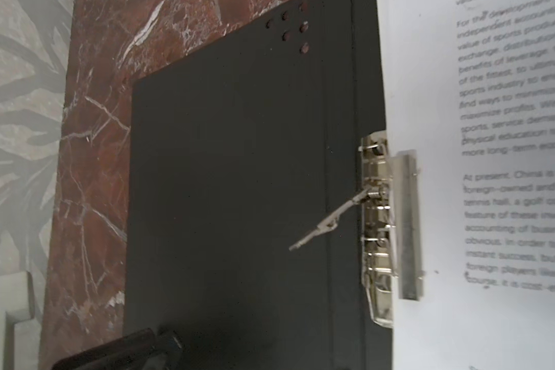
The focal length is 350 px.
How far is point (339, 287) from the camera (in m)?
0.203
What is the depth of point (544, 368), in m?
0.140
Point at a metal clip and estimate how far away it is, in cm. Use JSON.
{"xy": [386, 228], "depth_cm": 18.9}
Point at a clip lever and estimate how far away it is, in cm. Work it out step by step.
Pixel: (328, 226)
Opposite edges: (301, 246), (372, 187)
Size in the image = √((372 − 301)² + (246 − 187)²) = 92 px
True size ≈ 5.6 cm
Distance = focal length × true size ÷ size in the image = 350 × 5.6 ÷ 92 = 21.3 cm
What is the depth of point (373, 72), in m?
0.203
